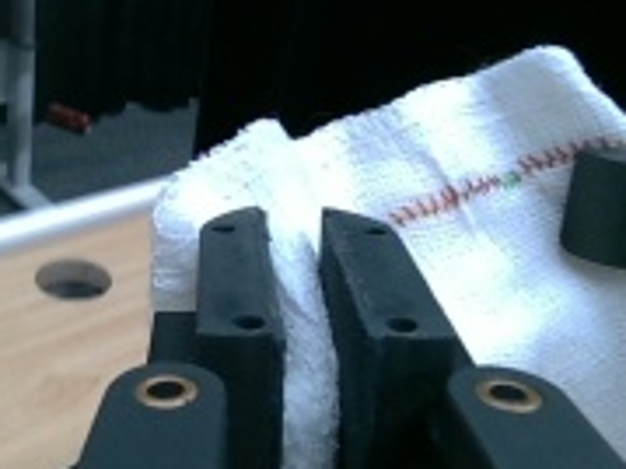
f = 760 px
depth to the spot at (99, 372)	41 cm
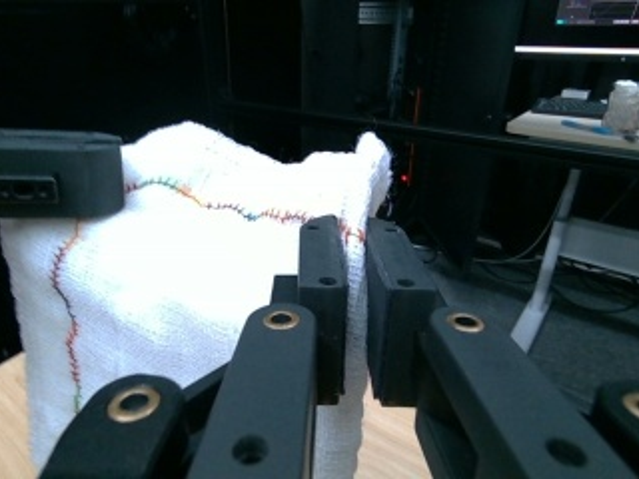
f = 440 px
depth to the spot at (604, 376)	132 cm
